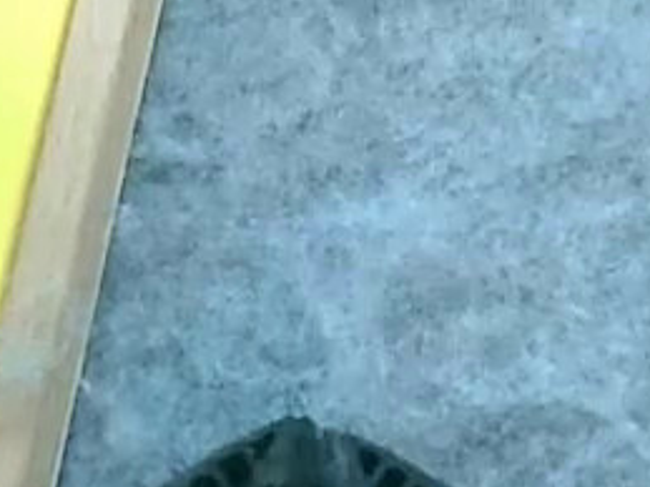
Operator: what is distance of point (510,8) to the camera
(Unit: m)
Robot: Around 0.163 metres.
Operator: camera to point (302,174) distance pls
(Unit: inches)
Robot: That's 6.5 inches.
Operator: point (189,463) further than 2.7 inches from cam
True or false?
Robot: True.
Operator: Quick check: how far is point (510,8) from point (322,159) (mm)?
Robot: Best guess: 35 millimetres.
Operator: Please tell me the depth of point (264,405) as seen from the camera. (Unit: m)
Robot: Somewhere near 0.157 metres.
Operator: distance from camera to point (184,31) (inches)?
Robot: Maybe 6.9 inches.
